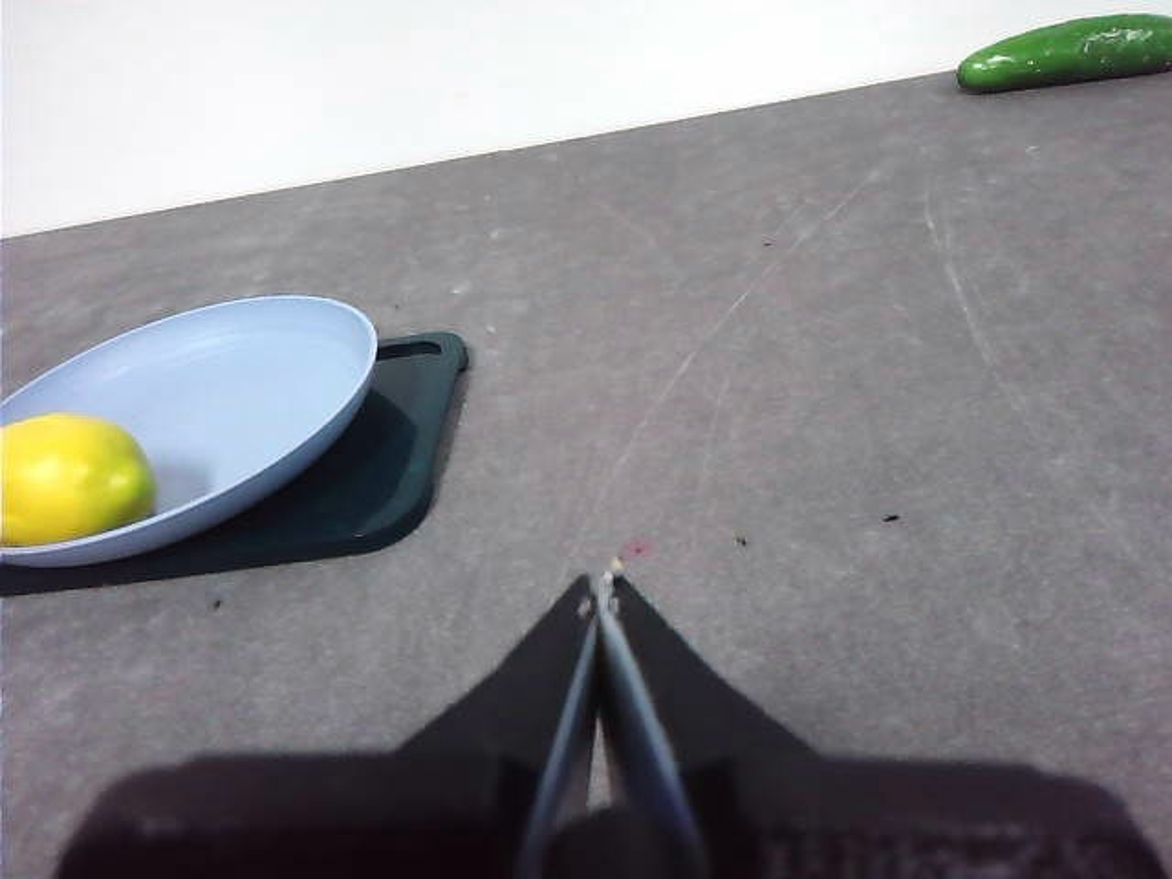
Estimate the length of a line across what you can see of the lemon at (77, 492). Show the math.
Physical span ≈ 4.9 cm
Edge pixels: (77, 414), (77, 537)
Apparent span = 537 - 414 = 123 px
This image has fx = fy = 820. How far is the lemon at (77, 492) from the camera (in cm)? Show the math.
Distance from the camera = focal length · physical span / apparent span = 820 · 4.9 / 123 = 32.7 cm
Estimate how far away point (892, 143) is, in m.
0.586
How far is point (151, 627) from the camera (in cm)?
31.1
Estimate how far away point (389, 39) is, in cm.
68.2
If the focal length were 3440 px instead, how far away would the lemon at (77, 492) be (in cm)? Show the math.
Distance from the camera = focal length · physical span / apparent span = 3440 · 4.9 / 123 = 137.0 cm
